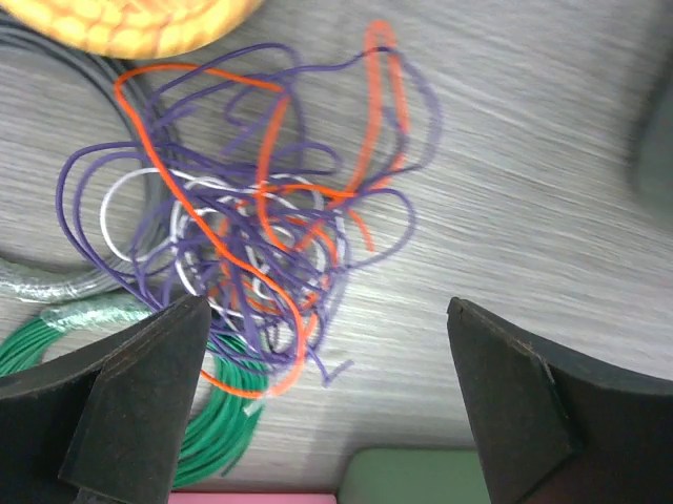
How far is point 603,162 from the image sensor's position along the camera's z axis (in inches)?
9.14

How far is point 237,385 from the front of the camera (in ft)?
0.74

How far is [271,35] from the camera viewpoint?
0.569 feet

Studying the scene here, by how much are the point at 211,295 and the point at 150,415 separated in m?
0.10

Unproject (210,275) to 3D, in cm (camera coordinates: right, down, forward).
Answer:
(-6.0, 1.0, 19.4)

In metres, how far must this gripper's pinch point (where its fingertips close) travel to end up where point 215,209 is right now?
0.07

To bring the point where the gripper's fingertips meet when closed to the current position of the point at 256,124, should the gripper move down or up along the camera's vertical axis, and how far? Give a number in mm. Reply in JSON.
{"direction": "up", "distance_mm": 77}

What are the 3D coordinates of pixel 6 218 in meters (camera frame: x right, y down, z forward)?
(-0.144, -0.015, 0.177)

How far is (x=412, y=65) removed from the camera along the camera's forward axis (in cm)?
19.1

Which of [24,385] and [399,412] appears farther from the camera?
[399,412]

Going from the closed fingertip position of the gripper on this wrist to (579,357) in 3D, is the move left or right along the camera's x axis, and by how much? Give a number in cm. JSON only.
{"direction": "right", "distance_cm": 5.7}

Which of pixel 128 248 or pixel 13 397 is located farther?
pixel 128 248

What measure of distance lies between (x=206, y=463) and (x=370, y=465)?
0.10 m

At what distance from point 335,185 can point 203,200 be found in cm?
6.4

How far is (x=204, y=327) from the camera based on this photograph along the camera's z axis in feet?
0.47

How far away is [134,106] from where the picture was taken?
16.7 centimetres

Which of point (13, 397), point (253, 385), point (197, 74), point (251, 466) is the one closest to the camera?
point (13, 397)

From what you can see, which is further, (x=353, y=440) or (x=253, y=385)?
(x=353, y=440)

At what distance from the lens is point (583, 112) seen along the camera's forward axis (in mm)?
218

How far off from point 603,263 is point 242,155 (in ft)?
0.75

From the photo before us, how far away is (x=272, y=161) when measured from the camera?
0.633ft

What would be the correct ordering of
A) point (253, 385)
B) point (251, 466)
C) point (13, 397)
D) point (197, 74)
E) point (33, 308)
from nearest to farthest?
point (13, 397)
point (197, 74)
point (33, 308)
point (253, 385)
point (251, 466)

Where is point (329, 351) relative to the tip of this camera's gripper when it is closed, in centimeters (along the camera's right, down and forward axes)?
(-0.1, 3.8, 9.0)

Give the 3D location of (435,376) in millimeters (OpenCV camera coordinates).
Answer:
(63, 79, 265)

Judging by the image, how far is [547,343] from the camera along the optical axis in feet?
0.32

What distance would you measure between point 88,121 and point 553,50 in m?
0.22

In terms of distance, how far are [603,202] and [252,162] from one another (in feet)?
0.67
